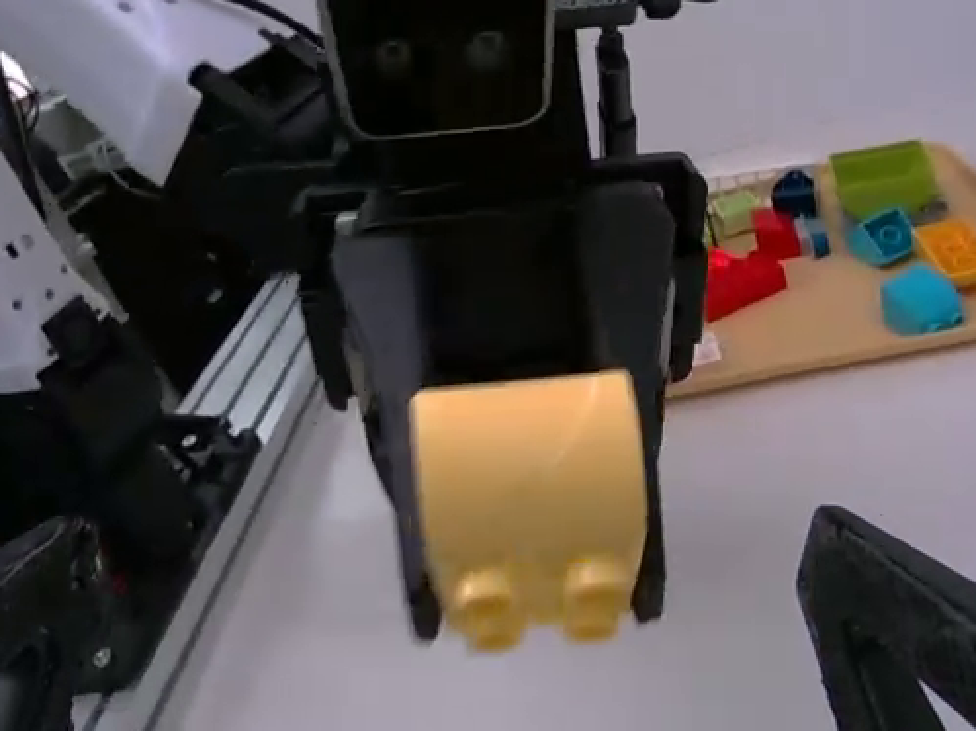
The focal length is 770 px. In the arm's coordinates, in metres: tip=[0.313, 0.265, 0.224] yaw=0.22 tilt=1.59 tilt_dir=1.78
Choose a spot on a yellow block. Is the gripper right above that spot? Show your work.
Yellow block: pixel (531, 475)
Where the gripper would land: below the picture
Offset right in the picture ≈ 0.009 m
Offset up in the picture ≈ 0.019 m
Picture right, in the arm's axes = (cos(yaw), sin(yaw)) = (cos(0.22), sin(0.22)) = (0.976, 0.218)
Picture up, in the arm's axes = (-sin(yaw), cos(yaw)) = (-0.218, 0.976)
Move = offset right × picture right + offset up × picture up = 0.009 × (0.976, 0.218) + 0.019 × (-0.218, 0.976) = (0.005, 0.021) m
New position = tip + move = (0.313, 0.265) + (0.005, 0.021) = (0.318, 0.286) m
Length of the move = √(0.005² + 0.021²) = 0.022 m
Lined up (within 0.02 m)? 0.022 ≥ 0.02, so no
